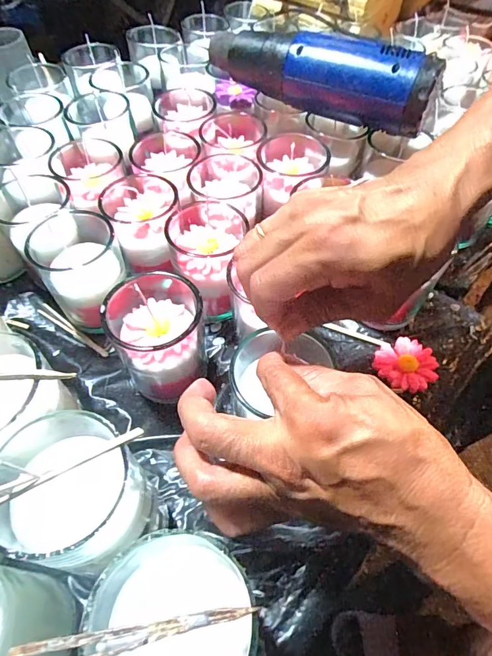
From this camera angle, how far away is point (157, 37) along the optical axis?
57.9cm

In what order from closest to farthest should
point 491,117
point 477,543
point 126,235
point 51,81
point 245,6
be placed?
point 477,543 → point 491,117 → point 126,235 → point 51,81 → point 245,6

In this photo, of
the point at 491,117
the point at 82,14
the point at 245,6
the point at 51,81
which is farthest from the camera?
the point at 82,14

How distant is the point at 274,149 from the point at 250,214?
10.2cm

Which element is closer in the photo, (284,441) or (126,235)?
(284,441)

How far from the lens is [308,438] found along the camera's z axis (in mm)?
187

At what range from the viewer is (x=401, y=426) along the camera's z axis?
7.60 inches

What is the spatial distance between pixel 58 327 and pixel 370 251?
31.2 centimetres

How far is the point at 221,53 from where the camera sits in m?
0.438

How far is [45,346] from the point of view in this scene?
37.1 cm

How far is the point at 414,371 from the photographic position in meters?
0.357

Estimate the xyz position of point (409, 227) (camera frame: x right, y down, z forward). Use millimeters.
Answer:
(86, -53, 212)

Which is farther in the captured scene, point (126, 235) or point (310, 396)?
point (126, 235)

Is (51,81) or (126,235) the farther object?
(51,81)

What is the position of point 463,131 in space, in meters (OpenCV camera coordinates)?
(0.130, -0.117, 0.241)

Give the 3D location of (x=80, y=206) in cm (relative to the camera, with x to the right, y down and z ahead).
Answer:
(-16.7, -12.2, 40.5)

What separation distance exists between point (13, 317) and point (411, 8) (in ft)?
2.713

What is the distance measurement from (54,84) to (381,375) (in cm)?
52.2

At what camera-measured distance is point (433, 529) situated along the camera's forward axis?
0.616ft

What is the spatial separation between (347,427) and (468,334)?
266mm

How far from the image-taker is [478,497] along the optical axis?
0.188 m

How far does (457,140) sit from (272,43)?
0.263m

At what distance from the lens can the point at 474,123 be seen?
0.786 ft
